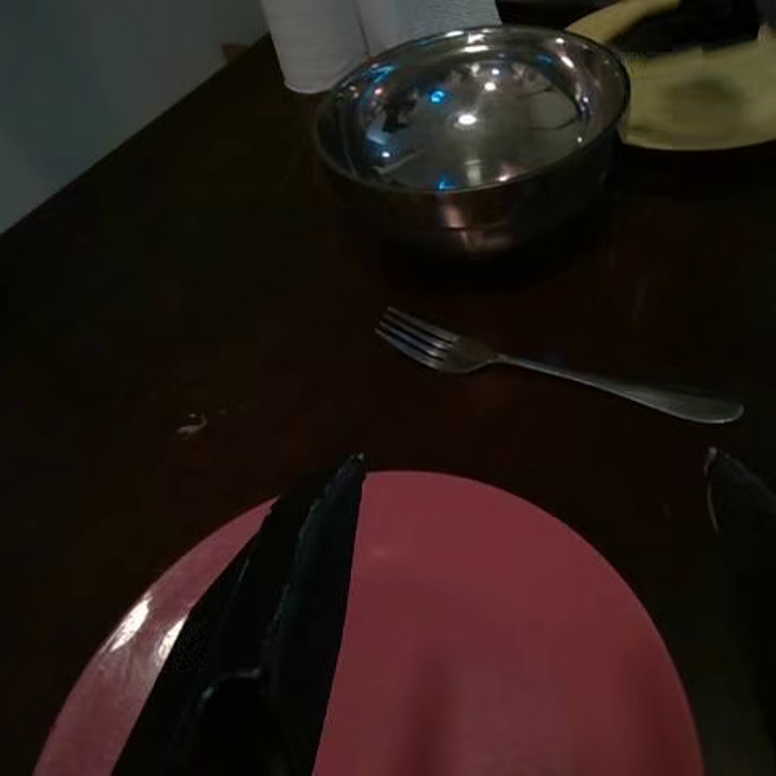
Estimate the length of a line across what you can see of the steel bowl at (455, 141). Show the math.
Real size ~ 15.6 cm
Edges: (316, 141), (613, 141)
Apparent size = 613 - 316 = 297 px
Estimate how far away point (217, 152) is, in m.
0.490
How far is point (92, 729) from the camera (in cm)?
21.7
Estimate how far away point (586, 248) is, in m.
0.358
